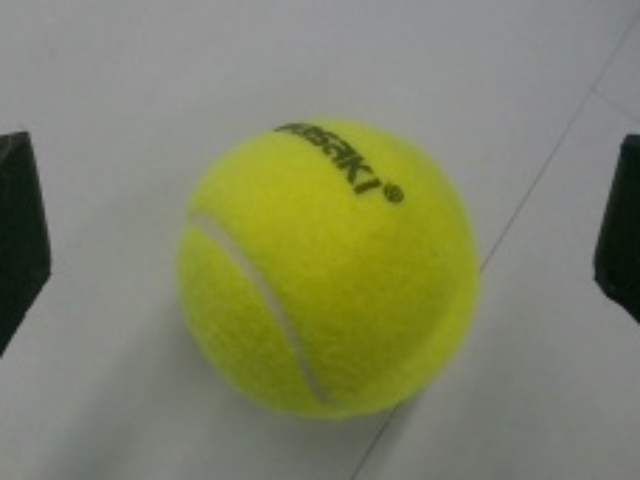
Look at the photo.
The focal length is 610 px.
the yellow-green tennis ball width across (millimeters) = 59
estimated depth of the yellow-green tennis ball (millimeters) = 107
